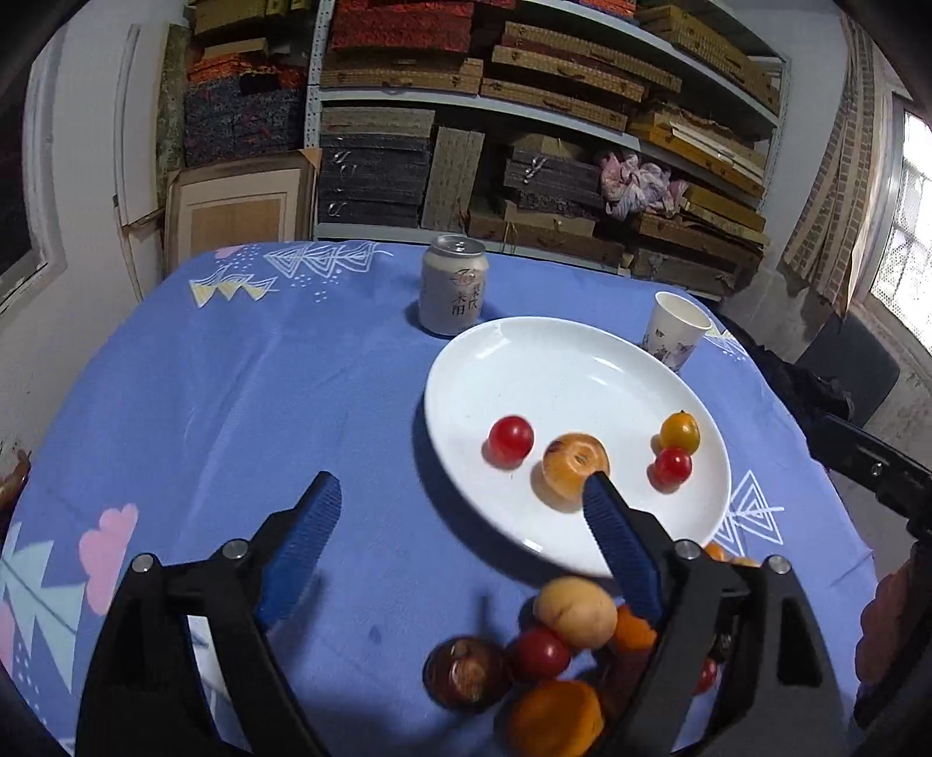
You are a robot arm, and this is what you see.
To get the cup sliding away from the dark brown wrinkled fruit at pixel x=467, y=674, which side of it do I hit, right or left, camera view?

left

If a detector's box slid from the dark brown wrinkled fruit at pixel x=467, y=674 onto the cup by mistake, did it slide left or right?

right

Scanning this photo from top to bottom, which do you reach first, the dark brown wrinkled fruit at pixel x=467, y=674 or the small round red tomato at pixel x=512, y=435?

the small round red tomato

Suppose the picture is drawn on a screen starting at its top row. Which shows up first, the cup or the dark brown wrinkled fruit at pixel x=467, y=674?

the cup

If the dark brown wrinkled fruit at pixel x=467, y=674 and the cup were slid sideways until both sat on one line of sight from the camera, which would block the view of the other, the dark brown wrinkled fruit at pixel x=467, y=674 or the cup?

the dark brown wrinkled fruit

